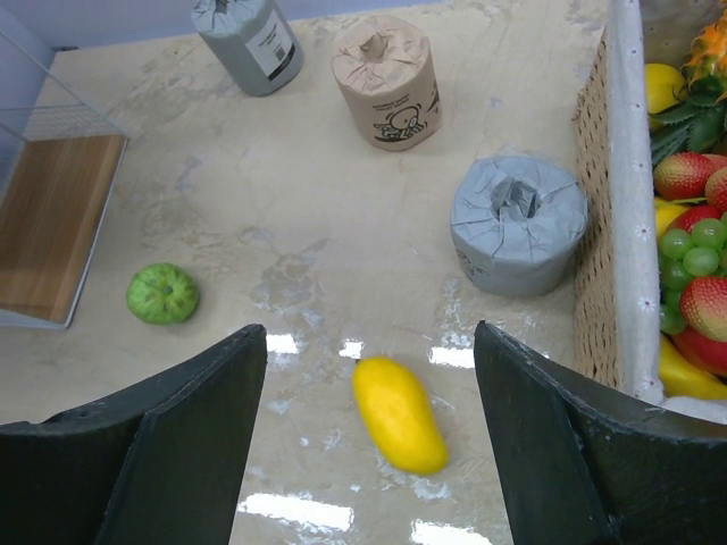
**Would shifting the yellow fruit at 392,400 a little to the right in the picture bring it closer to the grey-wrapped roll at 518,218 there?**
yes

**If a crop mistakenly cut the part of the woven basket at 617,277 out of the photo, which half was removed, left or right?**
right

**If I tell the robot to shift its gripper leftward in the camera frame, will that help it reach the grey-wrapped roll?**
no

